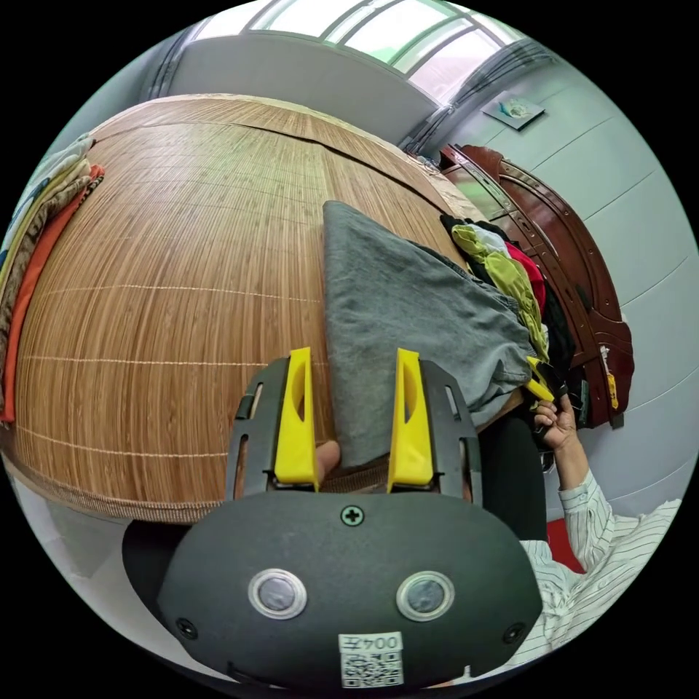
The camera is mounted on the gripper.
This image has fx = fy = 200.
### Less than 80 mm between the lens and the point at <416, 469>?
yes

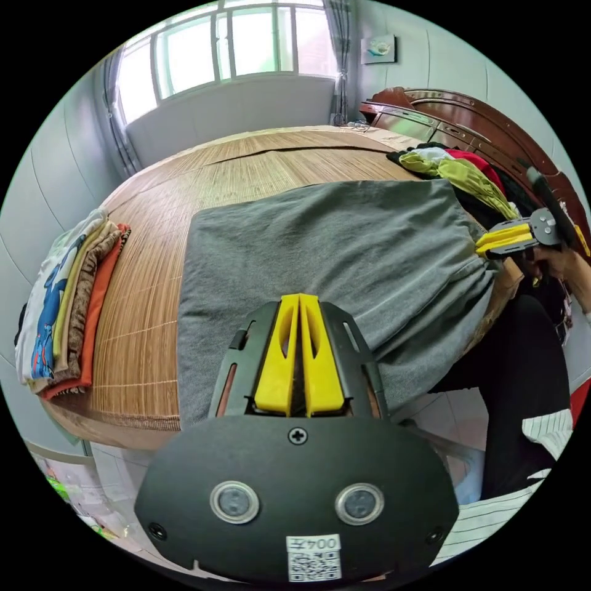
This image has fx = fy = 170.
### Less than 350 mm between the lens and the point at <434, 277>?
yes

